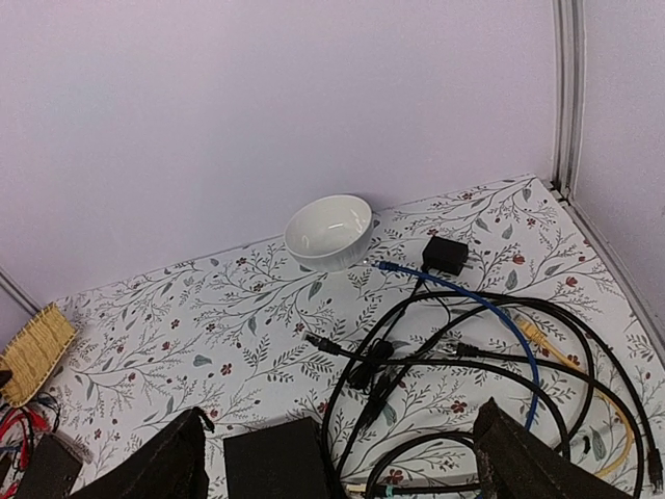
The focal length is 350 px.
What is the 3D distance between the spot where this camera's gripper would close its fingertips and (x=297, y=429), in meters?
0.25

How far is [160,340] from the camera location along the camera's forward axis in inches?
18.92

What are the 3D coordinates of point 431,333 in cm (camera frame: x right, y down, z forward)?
(10.7, 9.3, 37.2)

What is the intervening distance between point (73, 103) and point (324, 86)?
36.8 cm

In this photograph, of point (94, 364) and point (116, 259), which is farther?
point (116, 259)

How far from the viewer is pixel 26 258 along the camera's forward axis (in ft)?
1.90

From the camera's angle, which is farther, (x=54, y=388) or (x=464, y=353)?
(x=54, y=388)

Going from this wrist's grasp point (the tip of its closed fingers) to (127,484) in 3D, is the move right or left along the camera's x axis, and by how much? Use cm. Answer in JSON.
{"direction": "left", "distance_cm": 4.4}

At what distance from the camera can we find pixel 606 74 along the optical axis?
0.31 meters

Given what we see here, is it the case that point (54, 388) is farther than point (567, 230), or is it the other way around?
point (54, 388)

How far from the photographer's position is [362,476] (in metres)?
0.28

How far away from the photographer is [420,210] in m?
0.52

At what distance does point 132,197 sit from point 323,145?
319 millimetres

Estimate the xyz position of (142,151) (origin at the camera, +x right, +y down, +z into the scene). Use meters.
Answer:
(-0.281, -0.142, 0.454)

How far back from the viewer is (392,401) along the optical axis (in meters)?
0.33

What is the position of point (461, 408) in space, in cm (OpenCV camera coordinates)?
(12.2, 15.3, 30.2)

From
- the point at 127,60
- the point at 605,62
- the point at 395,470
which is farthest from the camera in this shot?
the point at 127,60

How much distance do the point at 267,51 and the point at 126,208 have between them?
346 millimetres

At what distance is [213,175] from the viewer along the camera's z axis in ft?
1.61

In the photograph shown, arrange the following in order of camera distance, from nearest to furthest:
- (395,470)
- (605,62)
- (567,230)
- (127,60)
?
(395,470), (605,62), (127,60), (567,230)

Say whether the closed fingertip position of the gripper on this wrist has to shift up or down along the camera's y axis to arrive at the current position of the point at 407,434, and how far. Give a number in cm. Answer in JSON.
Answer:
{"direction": "down", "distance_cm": 12.4}

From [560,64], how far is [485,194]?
230 millimetres

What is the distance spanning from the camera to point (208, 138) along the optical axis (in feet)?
1.48

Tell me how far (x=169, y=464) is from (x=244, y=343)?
382mm

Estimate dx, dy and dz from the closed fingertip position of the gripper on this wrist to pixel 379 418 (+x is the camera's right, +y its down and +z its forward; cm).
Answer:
(4.3, 11.5, 22.7)

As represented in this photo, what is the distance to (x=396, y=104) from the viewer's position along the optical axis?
43.2 cm

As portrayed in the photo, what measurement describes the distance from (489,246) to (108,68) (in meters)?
0.56
